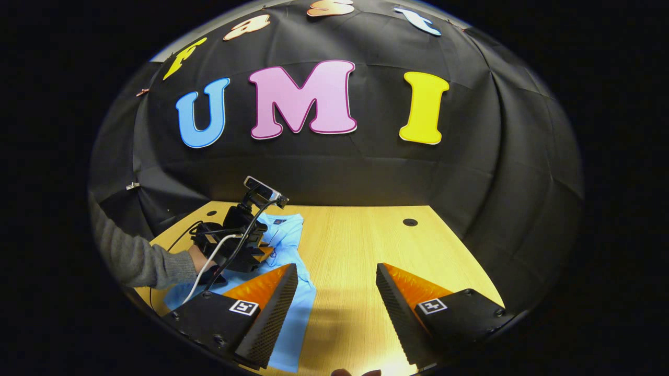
Prompt: Determine whether pixel (x=309, y=225) or pixel (x=303, y=296) is closer to the camera.
a: pixel (x=309, y=225)
b: pixel (x=303, y=296)
Response: b

Prompt: If you stretched a string from pixel (x=377, y=117) straight to the shirt at pixel (x=286, y=235), how long would it be?
a: 22.4 centimeters
b: 33.6 centimeters
c: 50.3 centimeters
Response: c

Prompt: Report the depth value at the shirt at pixel (x=286, y=235).
a: 46.8 centimeters
b: 30.7 centimeters
Response: a

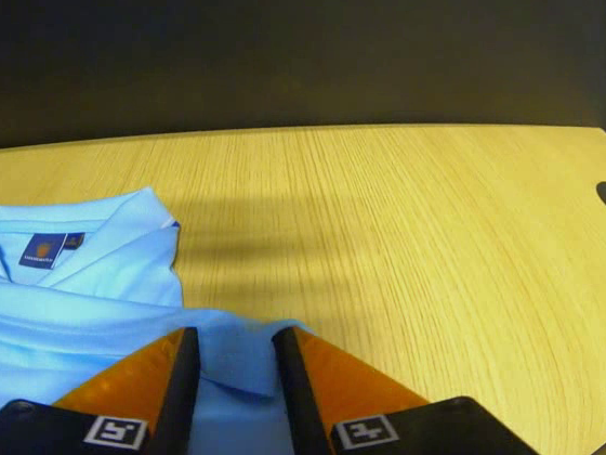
Prompt: If you stretched a string from pixel (x=473, y=184) straight to the wooden table at pixel (x=463, y=248), how long would it be?
a: 6.9 centimeters
b: 2.1 centimeters
c: 3.8 centimeters
d: 1.2 centimeters
Response: a

Prompt: Report the depth value at the wooden table at pixel (x=463, y=248).
a: 10.7 centimeters
b: 61.8 centimeters
c: 34.4 centimeters
d: 19.2 centimeters
Response: d

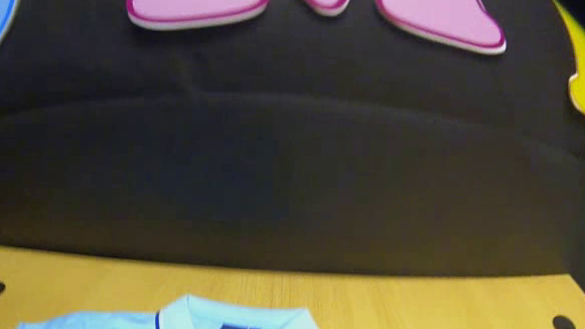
Prompt: If you stretched a string from pixel (x=384, y=110) straight to pixel (x=62, y=53), how long would it be?
a: 50.6 centimeters
b: 10.7 centimeters
c: 18.0 centimeters
d: 30.2 centimeters
Response: d

Prompt: Report the depth value at pixel (x=354, y=256).
a: 52.4 centimeters
b: 26.7 centimeters
c: 37.4 centimeters
d: 73.4 centimeters
Response: c

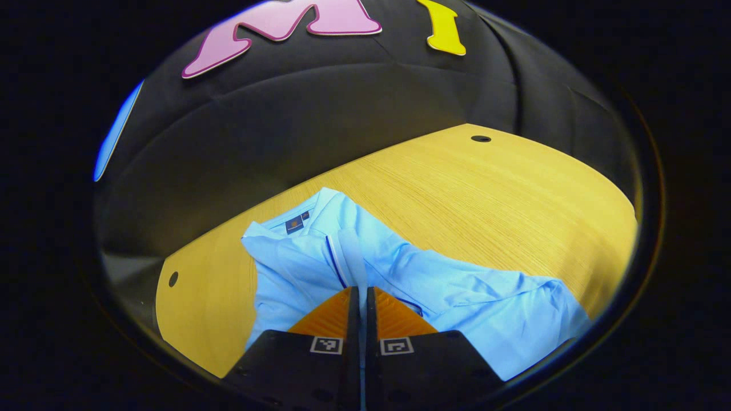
Prompt: If you stretched a string from pixel (x=469, y=148) straight to the light blue polo shirt at pixel (x=457, y=285), how long would it be?
a: 21.0 centimeters
b: 30.1 centimeters
Response: b

Prompt: Report the depth value at the wooden table at pixel (x=485, y=194).
a: 27.6 centimeters
b: 19.2 centimeters
Response: b

